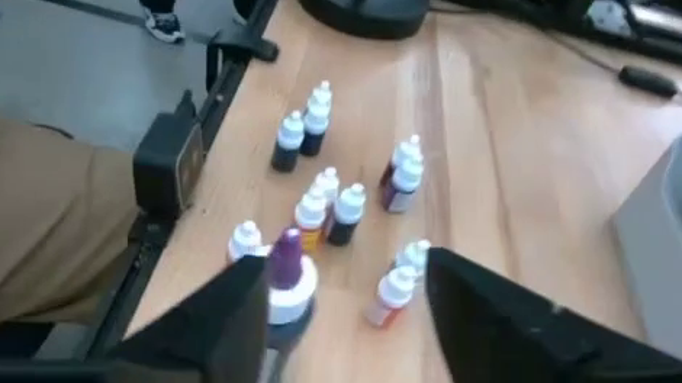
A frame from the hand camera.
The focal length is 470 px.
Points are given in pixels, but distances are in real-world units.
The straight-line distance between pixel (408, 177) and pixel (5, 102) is 158.1 cm.
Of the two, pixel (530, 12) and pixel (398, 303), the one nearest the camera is pixel (398, 303).
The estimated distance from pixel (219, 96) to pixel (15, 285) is 35.4 cm.
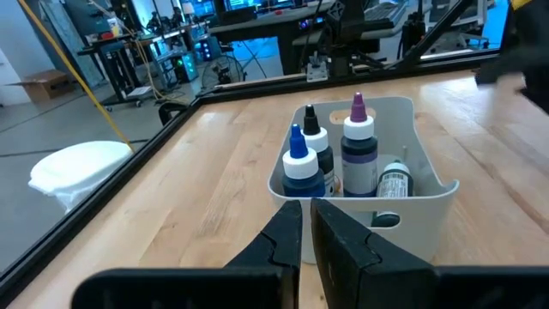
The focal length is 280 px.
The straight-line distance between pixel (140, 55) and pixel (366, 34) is 374.2 cm.
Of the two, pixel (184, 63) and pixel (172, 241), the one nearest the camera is pixel (172, 241).
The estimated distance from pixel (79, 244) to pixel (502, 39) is 85.7 cm.
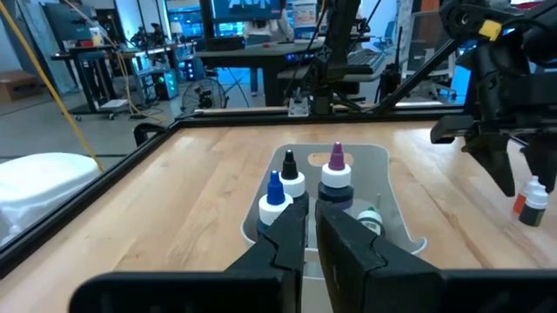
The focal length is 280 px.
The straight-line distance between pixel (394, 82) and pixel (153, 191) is 66.8 cm.
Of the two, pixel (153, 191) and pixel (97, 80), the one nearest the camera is pixel (153, 191).
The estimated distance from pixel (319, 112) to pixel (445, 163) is 32.2 cm.
